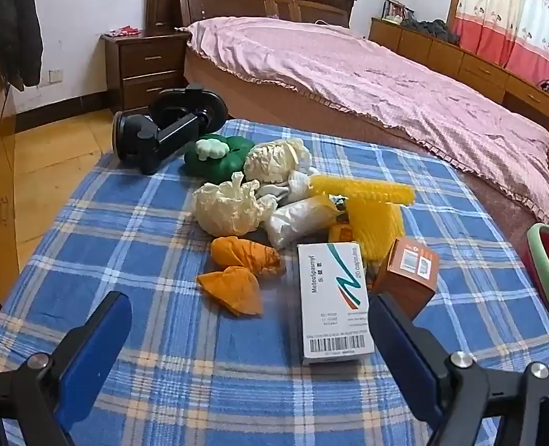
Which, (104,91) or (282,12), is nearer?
(104,91)

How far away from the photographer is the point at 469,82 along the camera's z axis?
2.423m

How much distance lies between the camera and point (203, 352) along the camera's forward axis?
0.651 ft

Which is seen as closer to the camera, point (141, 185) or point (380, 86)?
point (141, 185)

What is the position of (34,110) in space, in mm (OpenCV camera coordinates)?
(-1455, -677, 1401)

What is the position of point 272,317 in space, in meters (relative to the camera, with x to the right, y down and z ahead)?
(-0.001, 0.072, 0.231)

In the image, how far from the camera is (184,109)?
39.3 centimetres

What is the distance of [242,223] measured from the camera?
10.42 inches

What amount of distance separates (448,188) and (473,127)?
805mm

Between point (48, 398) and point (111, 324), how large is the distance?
0.125ft

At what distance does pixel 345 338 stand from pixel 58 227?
0.906ft

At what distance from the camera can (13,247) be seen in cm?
74.1

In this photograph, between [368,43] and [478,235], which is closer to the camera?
[478,235]

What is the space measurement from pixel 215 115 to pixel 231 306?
0.919ft

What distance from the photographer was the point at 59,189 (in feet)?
3.591

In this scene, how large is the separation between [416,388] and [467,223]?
38.2 centimetres

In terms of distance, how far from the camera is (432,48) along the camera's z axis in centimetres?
256.2

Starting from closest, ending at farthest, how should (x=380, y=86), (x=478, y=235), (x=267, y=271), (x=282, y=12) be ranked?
(x=267, y=271)
(x=478, y=235)
(x=380, y=86)
(x=282, y=12)

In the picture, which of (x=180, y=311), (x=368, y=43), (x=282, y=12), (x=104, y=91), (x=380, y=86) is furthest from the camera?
(x=368, y=43)

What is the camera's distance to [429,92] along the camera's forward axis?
4.223 feet

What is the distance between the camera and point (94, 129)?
4.951 ft

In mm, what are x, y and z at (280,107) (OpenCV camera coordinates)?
(30, -460, 1193)

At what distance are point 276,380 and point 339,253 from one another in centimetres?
10.4
